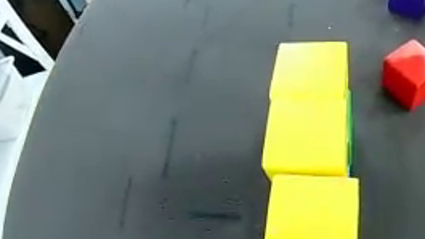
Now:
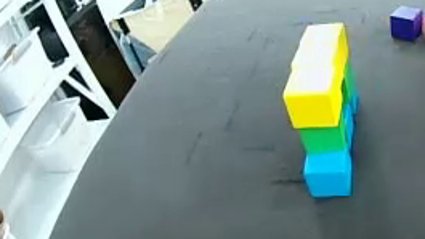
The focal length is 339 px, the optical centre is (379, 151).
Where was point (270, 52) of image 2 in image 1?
[214, 28]
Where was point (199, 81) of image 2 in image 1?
[122, 79]
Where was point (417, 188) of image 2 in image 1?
out of view
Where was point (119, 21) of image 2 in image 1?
out of view
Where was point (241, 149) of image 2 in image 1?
[191, 214]
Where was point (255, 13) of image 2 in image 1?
out of view
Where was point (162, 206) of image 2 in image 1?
out of view
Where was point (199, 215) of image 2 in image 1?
out of view
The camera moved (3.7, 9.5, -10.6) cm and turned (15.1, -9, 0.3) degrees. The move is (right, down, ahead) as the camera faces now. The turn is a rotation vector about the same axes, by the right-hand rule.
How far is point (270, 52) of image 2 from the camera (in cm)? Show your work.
Same point in image 1: (214, 28)
Lens distortion: too large to triangulate
Depth ≈ 40.9 cm
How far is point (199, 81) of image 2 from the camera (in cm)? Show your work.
Same point in image 1: (122, 79)
Lens distortion: too large to triangulate
Depth ≈ 38.5 cm
